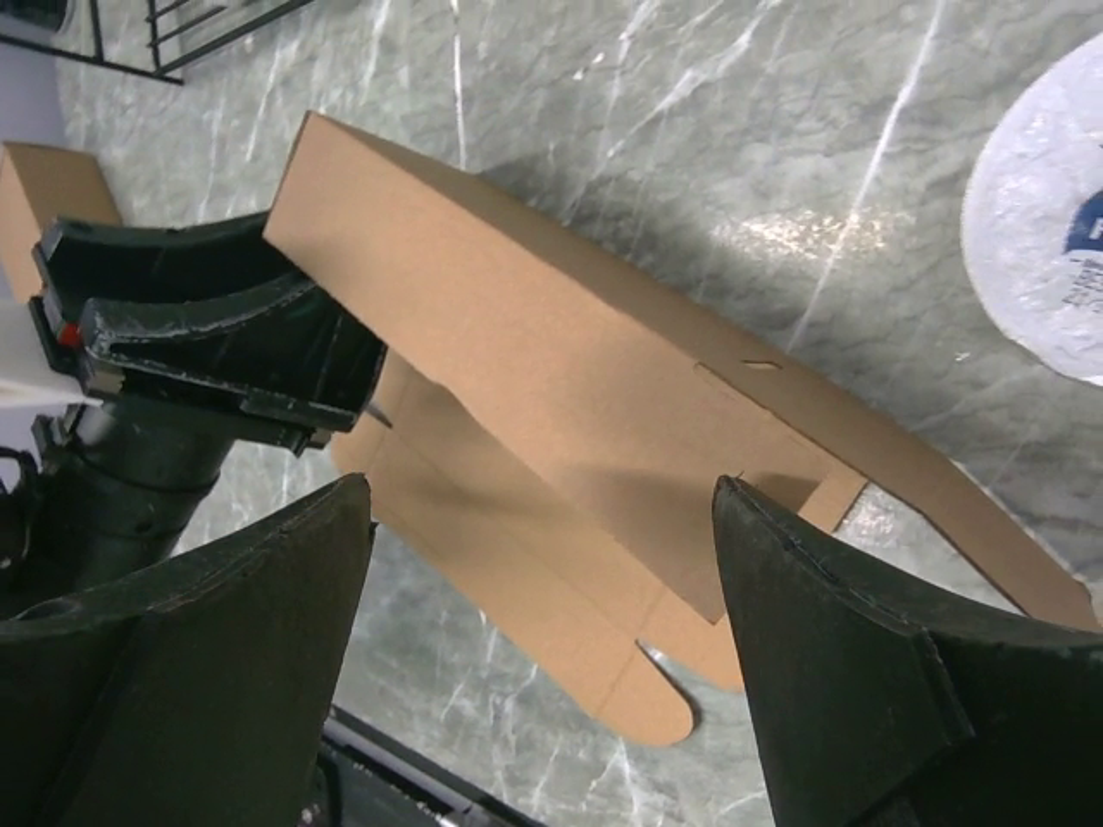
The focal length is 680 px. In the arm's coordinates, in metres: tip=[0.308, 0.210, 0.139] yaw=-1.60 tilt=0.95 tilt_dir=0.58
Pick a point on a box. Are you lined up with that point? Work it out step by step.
Box: pixel (583, 404)
Going straight down, the gripper lands at: (631, 464)
Offset right in the image ≈ -0.015 m
Offset up in the image ≈ 0.015 m
Image right, in the arm's axes = (cos(yaw), sin(yaw)) = (cos(-1.60), sin(-1.60)) = (-0.029, -1.000)
Image up, in the arm's axes = (-sin(yaw), cos(yaw)) = (1.000, -0.029)
Move = offset right * image right + offset up * image up = -0.015 * (-0.029, -1.000) + 0.015 * (1.000, -0.029) = (0.015, 0.015) m
Target = tip + move = (0.308, 0.210) + (0.015, 0.015) = (0.323, 0.225) m
Length of the move = sqrt(0.015^2 + 0.015^2) = 0.021 m
Lined up (within 0.02 m)? 0.021 >= 0.02, so no
